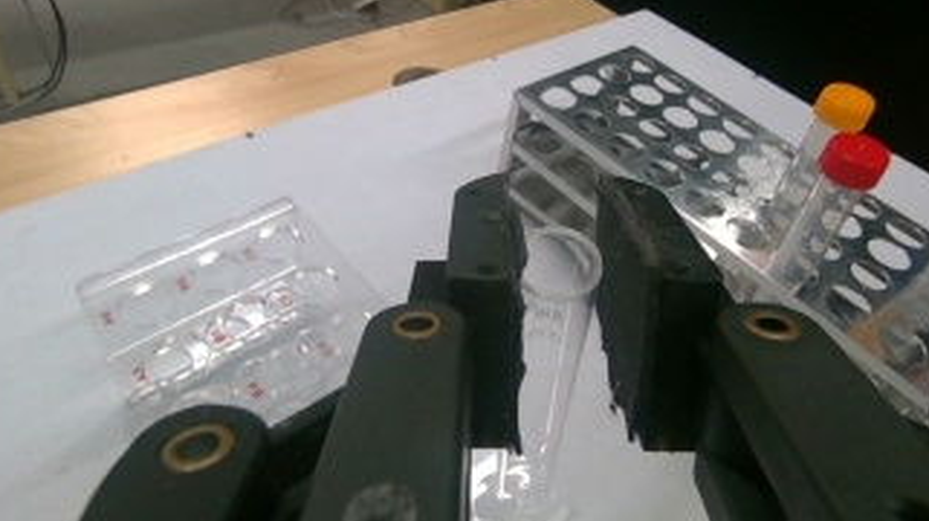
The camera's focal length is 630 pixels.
How much is the width of the red cap at (852, 160)? 2.0 cm wide.
